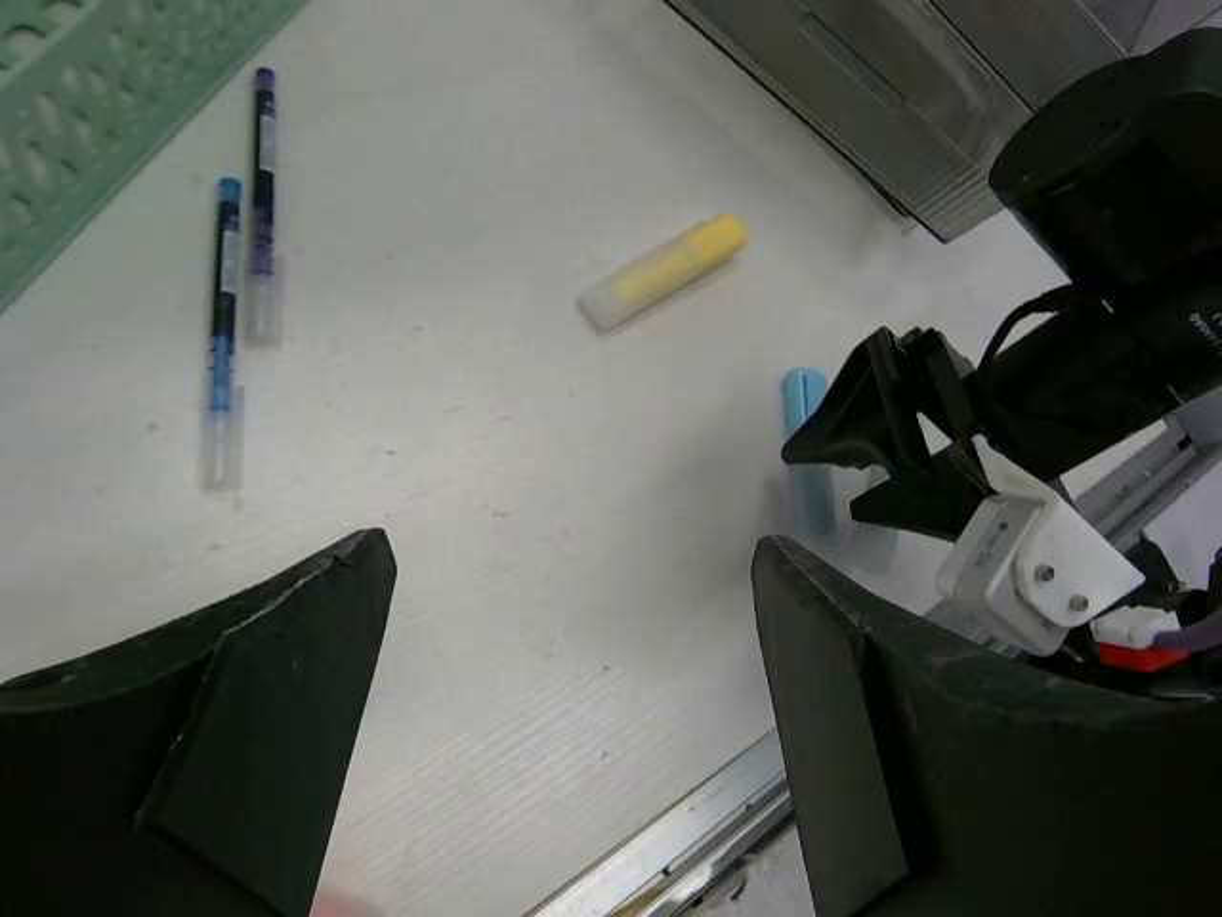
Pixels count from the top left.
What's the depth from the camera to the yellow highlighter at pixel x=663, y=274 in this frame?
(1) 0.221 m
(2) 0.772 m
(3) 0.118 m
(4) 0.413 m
4
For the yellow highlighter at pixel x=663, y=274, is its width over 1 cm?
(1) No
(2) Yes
2
